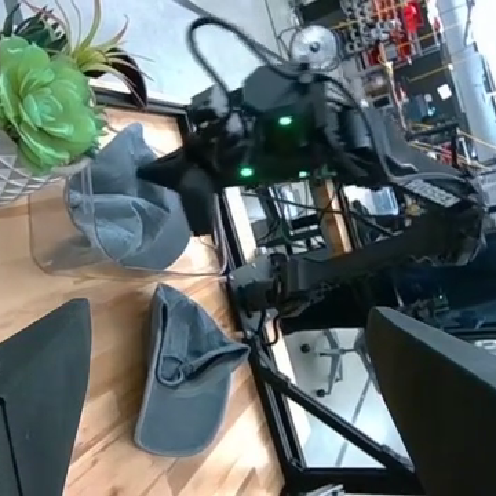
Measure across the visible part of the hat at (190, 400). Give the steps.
Physical size: about 21.2 cm
Edge pixels: (184, 457), (202, 309)
Size in the image = sqrt((202 - 184)^2 + (457 - 309)^2) = 149 px
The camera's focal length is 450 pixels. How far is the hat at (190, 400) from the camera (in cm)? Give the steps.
Depth = focal length * physical size / size in the image = 450 * 21.2 / 149 = 64.0 cm
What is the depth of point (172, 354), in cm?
64.0
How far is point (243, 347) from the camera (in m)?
0.687
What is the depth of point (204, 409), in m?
0.623
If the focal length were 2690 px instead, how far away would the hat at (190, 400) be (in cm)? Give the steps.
Depth = focal length * physical size / size in the image = 2690 * 21.2 / 149 = 382.7 cm
